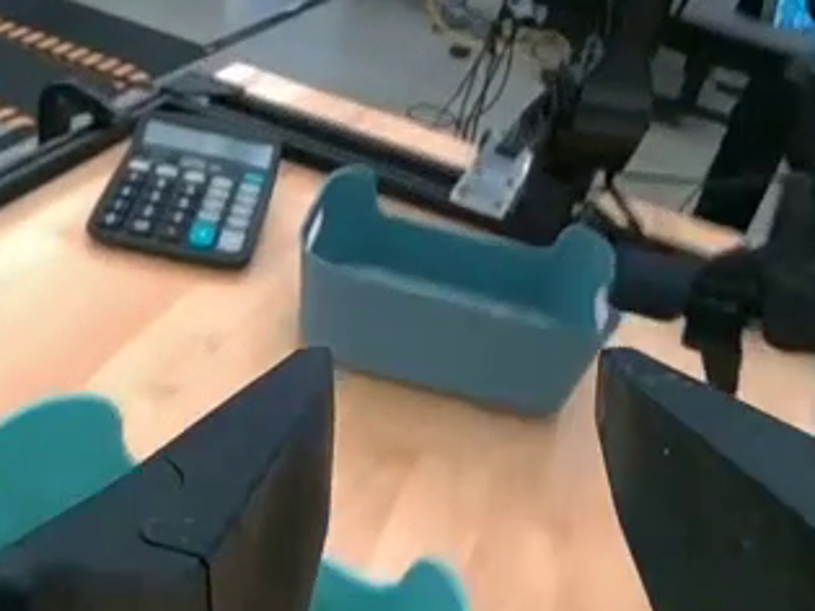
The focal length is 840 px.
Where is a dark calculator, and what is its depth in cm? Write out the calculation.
Position in the image: (192, 185)
Endpoints: (117, 172), (263, 215)
Size in pixels = √((263 − 117)² + (215 − 172)²) = 152 px
Real size ≈ 11.7 cm
Distance = focal length × real size / size in pixels = 840 × 11.7 / 152 = 64.7 cm
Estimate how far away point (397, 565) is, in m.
0.416
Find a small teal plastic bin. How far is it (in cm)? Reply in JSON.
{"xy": [469, 314], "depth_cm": 48.6}
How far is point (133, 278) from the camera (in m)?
0.570
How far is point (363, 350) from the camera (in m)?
0.521
